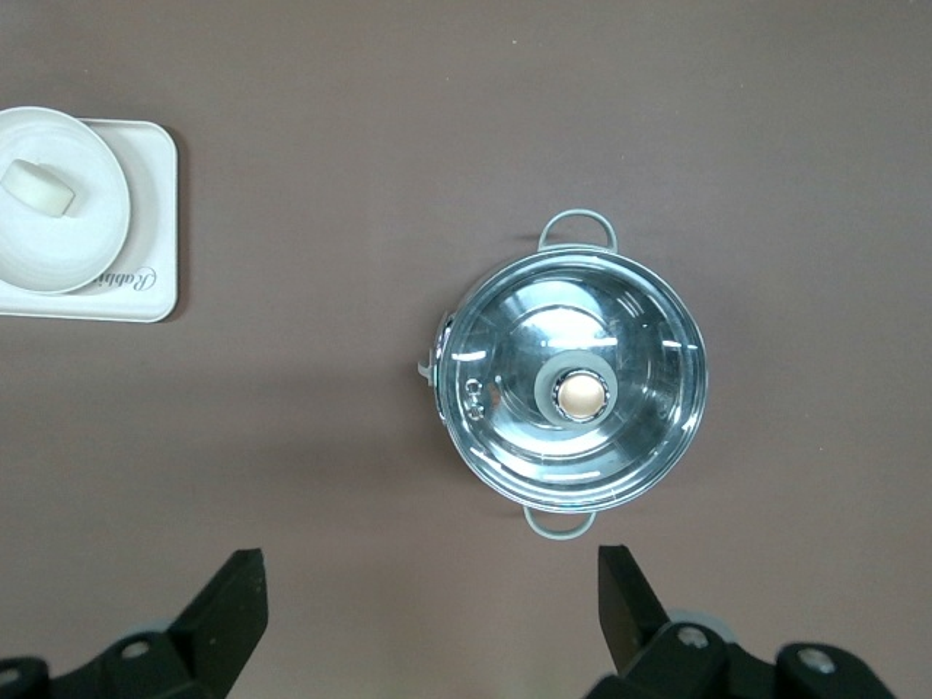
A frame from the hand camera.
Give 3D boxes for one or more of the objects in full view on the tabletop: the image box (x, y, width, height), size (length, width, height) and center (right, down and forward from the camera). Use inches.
- silver cooking pot: [419, 210, 289, 329], [11.7, 9.6, 7.1], [4.4, 1.9, 21.6] in

